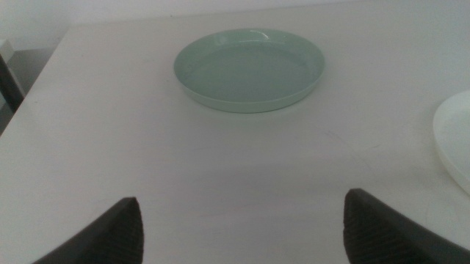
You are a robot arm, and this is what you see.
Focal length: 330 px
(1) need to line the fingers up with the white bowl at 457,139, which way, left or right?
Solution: right
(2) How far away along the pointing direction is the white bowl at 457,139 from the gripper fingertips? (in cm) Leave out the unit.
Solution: 18.0
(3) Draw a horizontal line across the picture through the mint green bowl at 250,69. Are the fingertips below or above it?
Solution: below
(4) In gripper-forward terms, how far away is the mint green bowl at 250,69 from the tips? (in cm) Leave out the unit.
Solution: 33.2
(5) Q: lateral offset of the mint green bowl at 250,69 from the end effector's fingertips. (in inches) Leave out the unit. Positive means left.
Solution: -0.6
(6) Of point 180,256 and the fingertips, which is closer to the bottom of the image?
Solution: point 180,256
